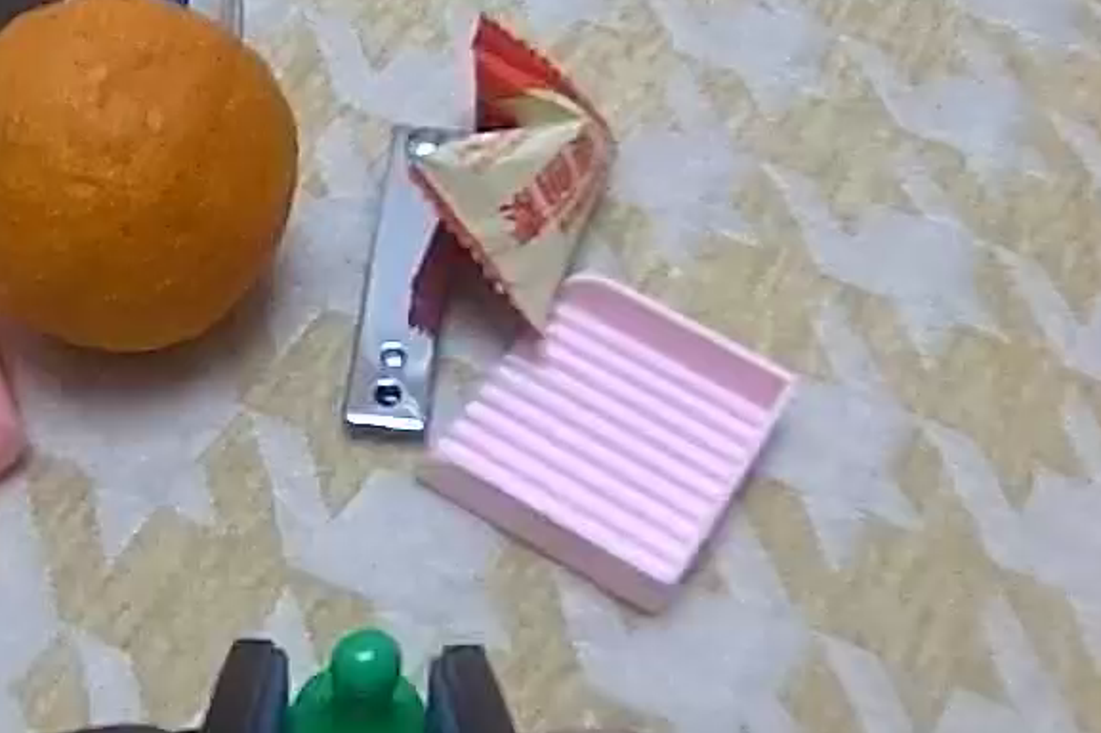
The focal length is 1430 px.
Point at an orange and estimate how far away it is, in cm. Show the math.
Position in the image: (121, 178)
Endpoints: (63, 341), (165, 3)
Size in pixels = sqrt((165 - 63)^2 + (341 - 3)^2) = 353 px
Real size ≈ 5.0 cm
Depth = focal length * real size / size in pixels = 1430 * 5.0 / 353 = 20.3 cm
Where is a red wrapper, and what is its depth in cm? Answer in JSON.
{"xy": [521, 188], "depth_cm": 21.7}
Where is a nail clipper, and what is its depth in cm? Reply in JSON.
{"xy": [397, 285], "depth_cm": 22.7}
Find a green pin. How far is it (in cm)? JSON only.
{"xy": [352, 714], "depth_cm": 14.5}
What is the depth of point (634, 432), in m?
0.209
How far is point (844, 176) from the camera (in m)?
0.247
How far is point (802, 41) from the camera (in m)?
0.270
